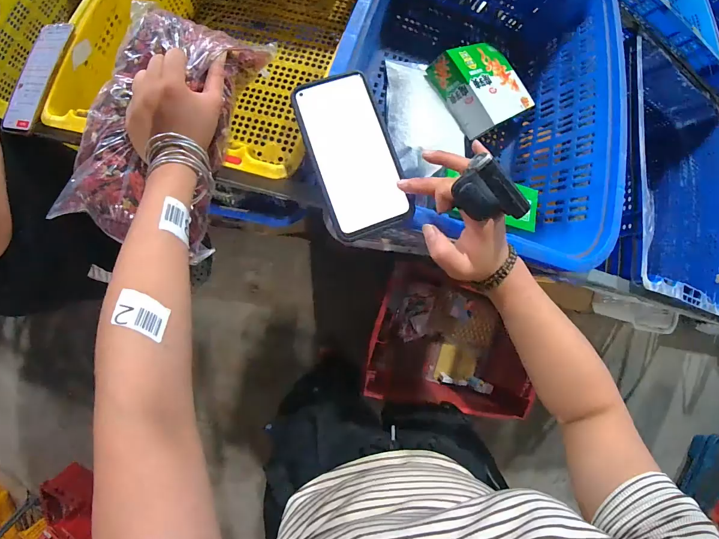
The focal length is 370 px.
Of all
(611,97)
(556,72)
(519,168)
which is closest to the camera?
(611,97)

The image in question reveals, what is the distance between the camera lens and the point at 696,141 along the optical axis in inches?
26.12

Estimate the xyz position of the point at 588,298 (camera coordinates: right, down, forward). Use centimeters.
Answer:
(107.8, 15.6, 151.5)

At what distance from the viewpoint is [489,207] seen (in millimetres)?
289

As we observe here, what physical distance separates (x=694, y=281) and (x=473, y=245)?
78.8cm

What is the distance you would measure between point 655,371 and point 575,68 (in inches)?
77.59

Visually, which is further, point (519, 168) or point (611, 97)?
point (519, 168)

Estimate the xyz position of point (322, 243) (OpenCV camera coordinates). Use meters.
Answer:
(-0.122, -0.084, 1.220)

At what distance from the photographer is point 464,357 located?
1.390 m

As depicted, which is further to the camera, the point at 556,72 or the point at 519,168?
the point at 519,168

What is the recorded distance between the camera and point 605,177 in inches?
17.18

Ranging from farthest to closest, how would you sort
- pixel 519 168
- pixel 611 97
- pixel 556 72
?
pixel 519 168 → pixel 556 72 → pixel 611 97

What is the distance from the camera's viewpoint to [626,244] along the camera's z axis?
1.676 feet

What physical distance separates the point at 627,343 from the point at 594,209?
1580 millimetres

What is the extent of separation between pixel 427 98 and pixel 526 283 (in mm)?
420

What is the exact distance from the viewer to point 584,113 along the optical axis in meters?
0.493

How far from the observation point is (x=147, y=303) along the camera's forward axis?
0.217 meters

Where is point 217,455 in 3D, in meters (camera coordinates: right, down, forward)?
(-0.548, 0.706, 1.199)

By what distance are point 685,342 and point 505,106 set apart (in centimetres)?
212.0

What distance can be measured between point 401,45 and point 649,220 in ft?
2.597

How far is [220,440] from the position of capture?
1.202 metres

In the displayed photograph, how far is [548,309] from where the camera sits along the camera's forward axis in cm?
33.1
